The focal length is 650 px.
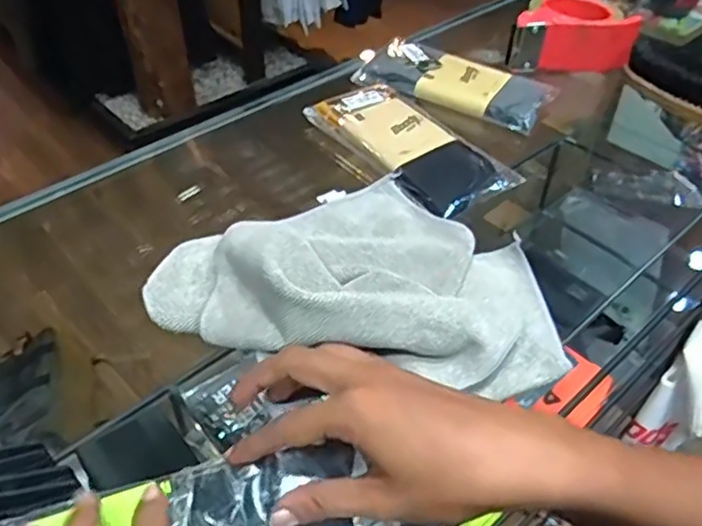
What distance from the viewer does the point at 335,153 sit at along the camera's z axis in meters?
0.626

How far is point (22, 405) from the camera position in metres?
1.510

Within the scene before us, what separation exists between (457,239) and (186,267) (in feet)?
0.669

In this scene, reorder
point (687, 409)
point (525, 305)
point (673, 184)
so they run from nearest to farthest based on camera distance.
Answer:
1. point (525, 305)
2. point (673, 184)
3. point (687, 409)

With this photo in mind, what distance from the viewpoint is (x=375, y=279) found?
1.426ft

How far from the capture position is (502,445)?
0.310 m

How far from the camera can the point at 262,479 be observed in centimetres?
35.7

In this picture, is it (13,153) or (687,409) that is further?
(13,153)

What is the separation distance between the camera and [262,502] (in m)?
0.349

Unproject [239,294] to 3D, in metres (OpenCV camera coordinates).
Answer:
(-0.074, 0.021, 0.428)

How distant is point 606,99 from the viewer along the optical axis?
48.17 inches

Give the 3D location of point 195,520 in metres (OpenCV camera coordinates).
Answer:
(-0.082, 0.135, 0.340)

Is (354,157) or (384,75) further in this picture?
(384,75)

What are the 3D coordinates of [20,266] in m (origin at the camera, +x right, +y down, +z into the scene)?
(-1.038, 0.012, 2.033)

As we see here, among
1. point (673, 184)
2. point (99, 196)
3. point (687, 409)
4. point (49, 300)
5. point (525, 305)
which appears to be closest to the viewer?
point (525, 305)

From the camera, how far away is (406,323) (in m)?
0.384

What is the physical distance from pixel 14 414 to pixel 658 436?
1.403 m

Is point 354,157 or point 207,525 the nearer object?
point 207,525

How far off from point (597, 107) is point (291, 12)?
1.674m

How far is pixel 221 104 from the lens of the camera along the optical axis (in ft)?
9.005

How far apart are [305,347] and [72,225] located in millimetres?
1957

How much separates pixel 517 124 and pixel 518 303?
0.232 metres

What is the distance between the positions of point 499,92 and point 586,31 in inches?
4.65
